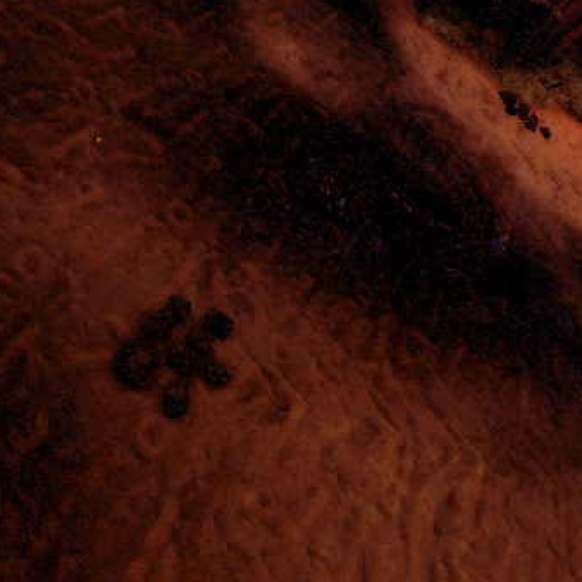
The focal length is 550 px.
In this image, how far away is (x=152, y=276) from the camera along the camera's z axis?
9.37ft

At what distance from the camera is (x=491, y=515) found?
338 cm

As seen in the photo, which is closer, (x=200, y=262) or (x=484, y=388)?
(x=200, y=262)

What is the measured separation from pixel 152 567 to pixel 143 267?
149 cm

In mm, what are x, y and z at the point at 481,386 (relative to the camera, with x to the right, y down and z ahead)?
(1320, 708, 4111)

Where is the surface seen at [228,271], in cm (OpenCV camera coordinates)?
(-39, -10, 324)

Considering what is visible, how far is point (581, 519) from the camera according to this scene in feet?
12.8

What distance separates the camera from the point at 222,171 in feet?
12.2

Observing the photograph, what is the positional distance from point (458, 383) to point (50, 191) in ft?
9.58

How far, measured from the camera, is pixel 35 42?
3.34 m

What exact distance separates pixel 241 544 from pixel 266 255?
5.84 ft

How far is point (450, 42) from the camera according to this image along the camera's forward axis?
825 cm

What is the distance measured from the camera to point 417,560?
2846mm

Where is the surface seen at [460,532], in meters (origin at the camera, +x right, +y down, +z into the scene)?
(0.94, 1.39, 3.16)

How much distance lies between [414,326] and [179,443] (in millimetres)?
2161

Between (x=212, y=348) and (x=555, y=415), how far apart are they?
9.86ft

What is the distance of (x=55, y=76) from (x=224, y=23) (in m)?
2.02

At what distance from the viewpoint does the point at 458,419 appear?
12.3ft

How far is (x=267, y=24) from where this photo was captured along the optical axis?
17.4 ft

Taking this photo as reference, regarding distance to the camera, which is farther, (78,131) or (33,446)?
(78,131)

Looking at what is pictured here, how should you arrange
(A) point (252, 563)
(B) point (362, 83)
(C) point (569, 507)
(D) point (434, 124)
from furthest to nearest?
(D) point (434, 124) > (B) point (362, 83) > (C) point (569, 507) > (A) point (252, 563)

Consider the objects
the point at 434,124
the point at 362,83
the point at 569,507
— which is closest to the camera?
the point at 569,507

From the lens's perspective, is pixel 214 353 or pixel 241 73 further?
pixel 241 73
